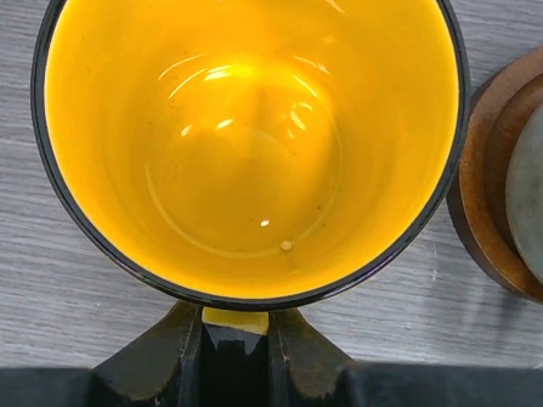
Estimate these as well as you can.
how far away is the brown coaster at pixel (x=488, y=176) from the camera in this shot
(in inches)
About 7.6 inches

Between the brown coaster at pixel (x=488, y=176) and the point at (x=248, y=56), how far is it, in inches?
About 4.2 inches

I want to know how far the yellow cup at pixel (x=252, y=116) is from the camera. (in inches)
About 6.0 inches

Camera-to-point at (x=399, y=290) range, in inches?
About 7.7 inches

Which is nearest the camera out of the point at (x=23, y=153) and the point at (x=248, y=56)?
The point at (x=248, y=56)

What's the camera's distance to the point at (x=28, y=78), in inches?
About 7.5 inches

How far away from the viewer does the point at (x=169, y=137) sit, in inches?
About 5.7 inches

